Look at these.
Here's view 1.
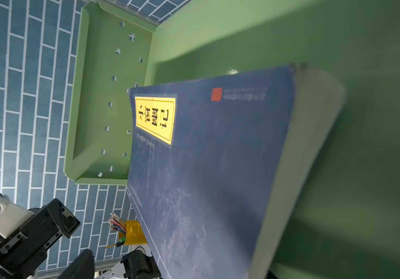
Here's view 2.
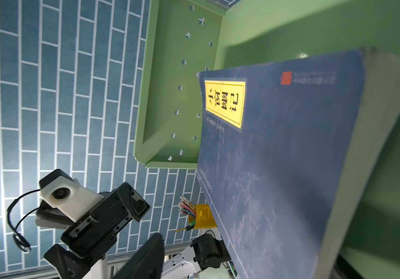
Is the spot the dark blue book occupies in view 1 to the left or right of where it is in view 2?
Left
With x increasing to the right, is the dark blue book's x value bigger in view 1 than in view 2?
No
